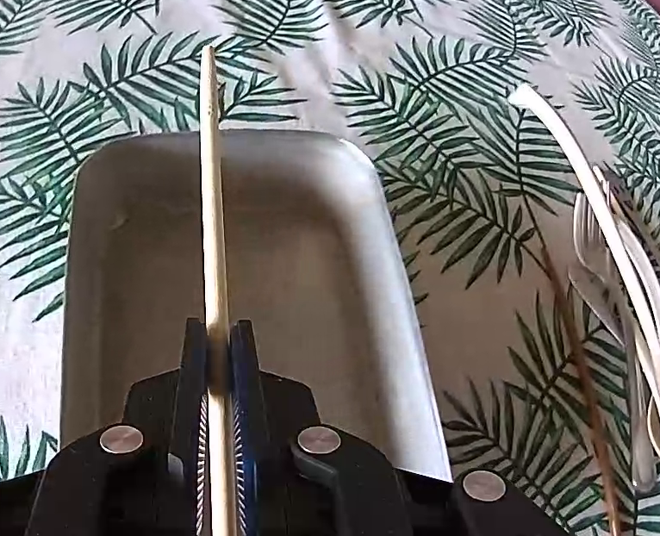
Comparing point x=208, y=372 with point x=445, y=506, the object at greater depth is point x=208, y=372.
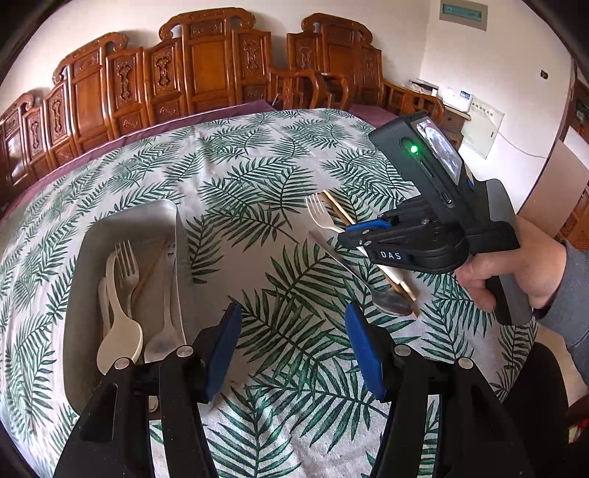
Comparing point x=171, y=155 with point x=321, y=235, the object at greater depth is point x=171, y=155.
